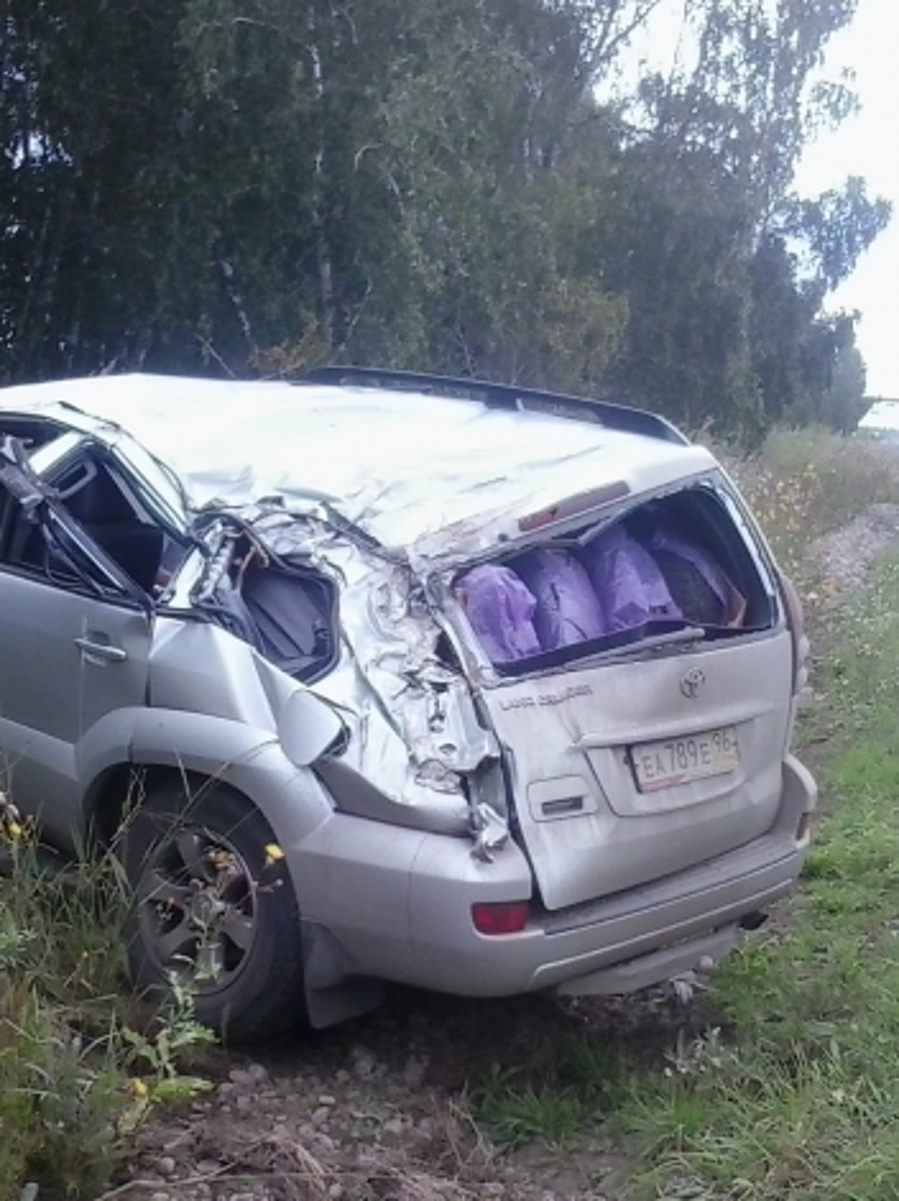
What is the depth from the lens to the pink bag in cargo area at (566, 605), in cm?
499.2
